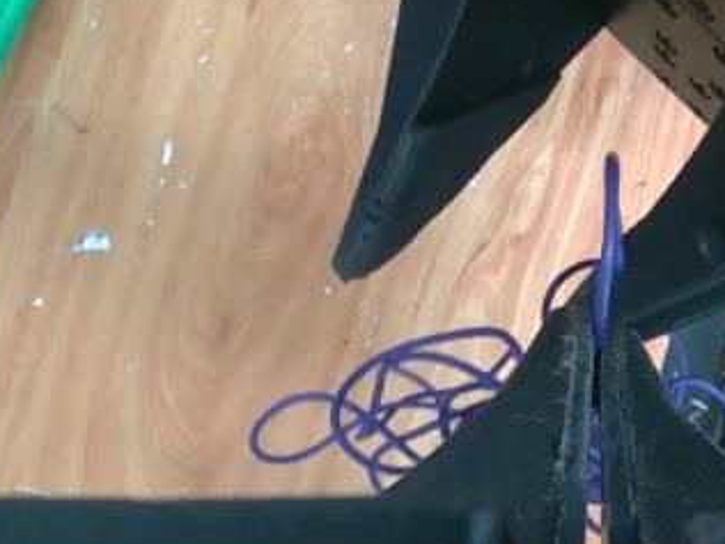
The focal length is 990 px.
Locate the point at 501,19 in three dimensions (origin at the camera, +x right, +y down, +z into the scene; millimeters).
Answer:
(24, -45, 172)

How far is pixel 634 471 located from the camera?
0.283 feet

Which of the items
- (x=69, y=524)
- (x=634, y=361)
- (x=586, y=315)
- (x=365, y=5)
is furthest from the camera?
(x=365, y=5)

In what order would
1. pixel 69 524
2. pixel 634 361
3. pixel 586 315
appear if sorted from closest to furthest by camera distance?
pixel 69 524 < pixel 634 361 < pixel 586 315

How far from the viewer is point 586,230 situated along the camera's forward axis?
0.401m

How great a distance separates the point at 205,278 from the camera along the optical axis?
15.75 inches

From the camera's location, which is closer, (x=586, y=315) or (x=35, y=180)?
(x=586, y=315)

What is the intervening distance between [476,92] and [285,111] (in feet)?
0.711

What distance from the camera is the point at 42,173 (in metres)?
0.399

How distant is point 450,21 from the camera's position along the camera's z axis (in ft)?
0.539

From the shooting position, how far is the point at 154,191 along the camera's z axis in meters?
0.399

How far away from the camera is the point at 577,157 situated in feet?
1.312

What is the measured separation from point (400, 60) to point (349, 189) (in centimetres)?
22.1

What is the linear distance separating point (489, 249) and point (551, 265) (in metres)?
0.026

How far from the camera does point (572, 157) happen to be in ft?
1.313

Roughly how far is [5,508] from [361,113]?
367mm

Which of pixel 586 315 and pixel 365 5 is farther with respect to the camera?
pixel 365 5

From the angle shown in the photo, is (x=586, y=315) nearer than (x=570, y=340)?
No

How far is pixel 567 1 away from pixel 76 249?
0.261m

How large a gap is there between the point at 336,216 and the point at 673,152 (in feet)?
0.463

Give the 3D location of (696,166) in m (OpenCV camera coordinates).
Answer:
(0.049, -0.016, 0.141)

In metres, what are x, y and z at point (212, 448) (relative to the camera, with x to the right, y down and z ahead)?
(-0.053, 0.066, 0.401)

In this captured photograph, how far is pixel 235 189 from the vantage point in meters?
0.399
